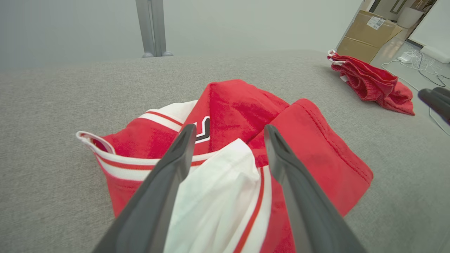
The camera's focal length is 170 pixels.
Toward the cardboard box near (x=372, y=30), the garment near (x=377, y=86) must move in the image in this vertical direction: up.
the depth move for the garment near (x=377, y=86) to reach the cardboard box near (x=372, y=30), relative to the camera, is farther
